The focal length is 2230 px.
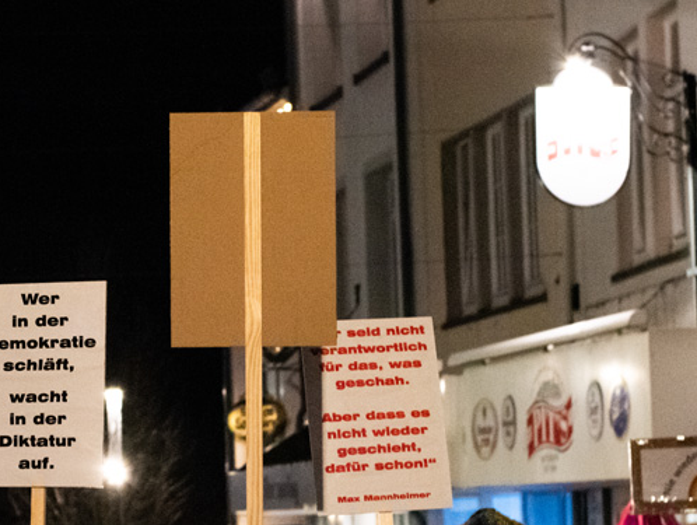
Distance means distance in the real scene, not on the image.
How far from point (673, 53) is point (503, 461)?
4758mm

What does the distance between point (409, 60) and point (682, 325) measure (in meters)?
8.80

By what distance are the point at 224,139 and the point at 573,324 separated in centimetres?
1457

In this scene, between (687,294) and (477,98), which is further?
(477,98)

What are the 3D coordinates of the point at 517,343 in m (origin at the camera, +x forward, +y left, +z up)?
(21.85, -1.64, -0.79)

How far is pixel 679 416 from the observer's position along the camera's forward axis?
17915 mm

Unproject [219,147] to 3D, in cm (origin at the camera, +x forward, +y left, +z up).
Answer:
(679, 39, 35)

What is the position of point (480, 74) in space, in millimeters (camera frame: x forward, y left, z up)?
(24845, -1447, 2055)

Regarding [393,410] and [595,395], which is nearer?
[393,410]

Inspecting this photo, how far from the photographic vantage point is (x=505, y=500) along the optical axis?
82.4 feet

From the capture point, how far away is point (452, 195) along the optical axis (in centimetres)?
2640

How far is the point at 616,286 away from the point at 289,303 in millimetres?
15004

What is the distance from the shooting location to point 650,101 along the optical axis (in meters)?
19.9

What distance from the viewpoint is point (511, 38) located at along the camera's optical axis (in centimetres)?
2383

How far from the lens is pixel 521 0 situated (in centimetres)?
2362

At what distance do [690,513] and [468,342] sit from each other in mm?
8386

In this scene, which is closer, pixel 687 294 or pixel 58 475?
pixel 58 475

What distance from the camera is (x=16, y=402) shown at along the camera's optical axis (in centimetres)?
802

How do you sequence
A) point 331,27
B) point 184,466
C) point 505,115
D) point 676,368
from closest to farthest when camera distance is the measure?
point 676,368
point 505,115
point 331,27
point 184,466

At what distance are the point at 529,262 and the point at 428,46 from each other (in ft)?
12.4

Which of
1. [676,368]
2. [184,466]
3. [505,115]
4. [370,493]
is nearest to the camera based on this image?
[370,493]

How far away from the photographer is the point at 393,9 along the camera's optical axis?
27.6 meters

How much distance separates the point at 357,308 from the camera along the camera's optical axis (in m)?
30.2
